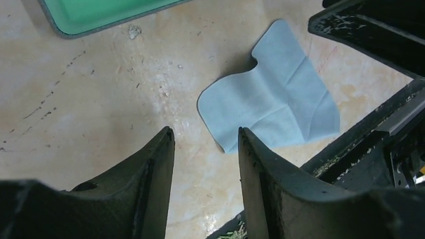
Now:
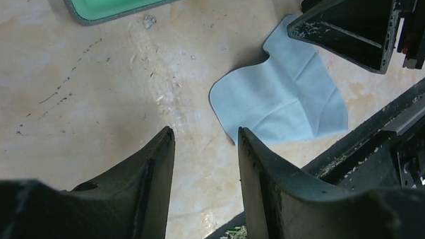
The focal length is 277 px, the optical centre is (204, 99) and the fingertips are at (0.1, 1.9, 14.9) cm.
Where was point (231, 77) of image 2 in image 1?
[220, 85]
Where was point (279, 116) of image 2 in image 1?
[269, 122]
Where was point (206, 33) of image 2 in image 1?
[193, 41]
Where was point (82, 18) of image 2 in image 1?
[63, 32]
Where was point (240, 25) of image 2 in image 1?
[228, 32]
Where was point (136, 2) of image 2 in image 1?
[120, 14]
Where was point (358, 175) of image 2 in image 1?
[351, 176]
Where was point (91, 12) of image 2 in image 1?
[73, 26]
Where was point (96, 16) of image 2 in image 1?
[78, 30]
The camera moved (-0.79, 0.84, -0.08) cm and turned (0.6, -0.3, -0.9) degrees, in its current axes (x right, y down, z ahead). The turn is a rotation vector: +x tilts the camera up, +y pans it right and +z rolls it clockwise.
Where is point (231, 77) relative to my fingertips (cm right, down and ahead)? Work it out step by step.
In image 1: (220, 85)
Lens distortion: small
Without the rotation = (220, 85) rotated by (-0.6, 0.3, 0.9) degrees = (222, 88)
Disparity in y = 88 - 77 = 11 px
Pixels from centre = 88 - 99 = -11 px
Depth = (focal length * move down - pixels from centre * move ahead) / disparity = (277 * 0.84 - (-11) * (-0.08)) / 11 = (232.68 - 0.88) / 11 = 231.8 / 11 = 21.1 cm
Right of the camera = (x - centre x) * depth / focal length = (231 - 204) * 21.1 / 277 = 2.1 cm
Down from the camera = (y - centre y) * depth / focal length = (77 - 99) * 21.1 / 277 = -1.7 cm
Offset = (right, down, depth) - fingertips = (2.1, -1.7, 21.1) - (0.1, 1.9, 14.9) = (2.0, -3.6, 6.2) cm
Would closing now pinch that exact spot? no
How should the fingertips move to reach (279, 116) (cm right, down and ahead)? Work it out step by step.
In image 1: (269, 122)
Lens distortion: small
Without the rotation = (269, 122) rotated by (-0.6, 0.3, 0.9) degrees = (270, 126)
Disparity in y = 126 - 116 = 10 px
Pixels from centre = 126 - 99 = 27 px
Depth = (focal length * move down - pixels from centre * move ahead) / disparity = (277 * 0.84 - 27 * (-0.08)) / 10 = (232.68 - (-2.16)) / 10 = 234.84 / 10 = 23.5 cm
Right of the camera = (x - centre x) * depth / focal length = (279 - 204) * 23.5 / 277 = 6.4 cm
Down from the camera = (y - centre y) * depth / focal length = (116 - 99) * 23.5 / 277 = 1.4 cm
Offset = (right, down, depth) - fingertips = (6.4, 1.4, 23.5) - (0.1, 1.9, 14.9) = (6.3, -0.5, 8.6) cm
Would closing now pinch that exact spot? no
